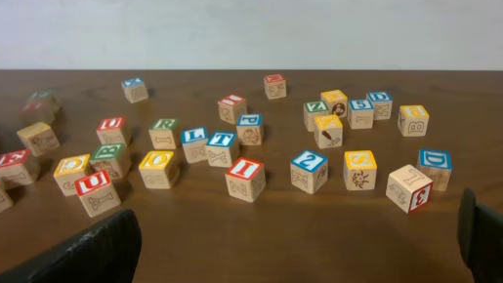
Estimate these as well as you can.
If a detector's box for the yellow-topped cube at (359, 163) landed squarely on the red-bordered cube at (14, 170), is the box displaced to the right or left of where it belongs?
Left.
If a vertical line through the gripper splits the frame and I delete the piece lacking the red-bordered cube at (14, 170), is it the left or right piece that gets deleted?
Right.
For the yellow-topped cube at (359, 163) to be kept by the crop, which half of the frame should be trimmed off, right or left?
Left.
